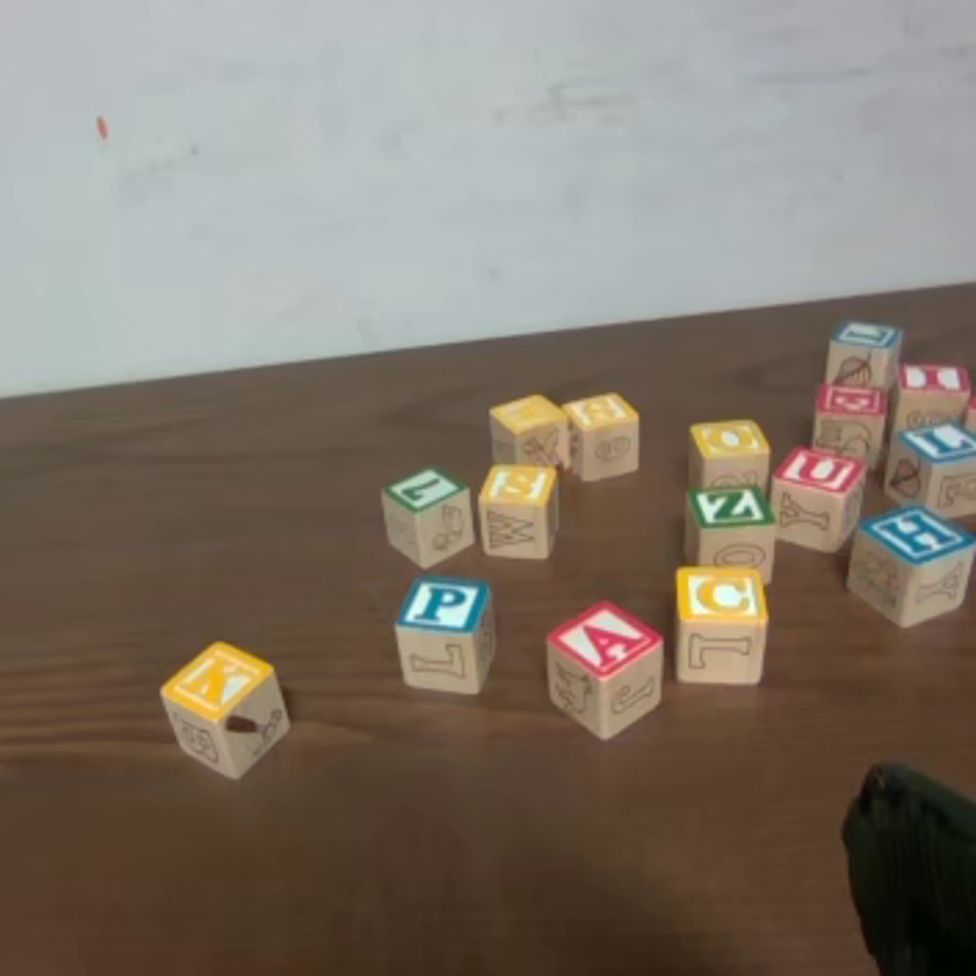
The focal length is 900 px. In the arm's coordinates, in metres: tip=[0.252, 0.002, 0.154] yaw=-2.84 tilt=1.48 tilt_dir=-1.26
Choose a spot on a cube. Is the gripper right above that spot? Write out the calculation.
Cube: at (219, 695)
Spot straight below the gripper: below the image
Offset right in the image ≈ -0.080 m
Offset up in the image ≈ 0.164 m
Image right, in the arm's axes = (cos(yaw), sin(yaw)) = (cos(-2.84), sin(-2.84)) = (-0.955, -0.297)
Image up, in the arm's axes = (-sin(yaw), cos(yaw)) = (0.297, -0.955)
Move = offset right × image right + offset up × image up = -0.080 × (-0.955, -0.297) + 0.164 × (0.297, -0.955) = (0.125, -0.133) m
Target = tip + move = (0.252, 0.002) + (0.125, -0.133) = (0.377, -0.131) m
Distance to move = √(0.125² + (-0.133)²) = 0.183 m
Lined up (within 0.02 m)? 0.183 ≥ 0.02, so no
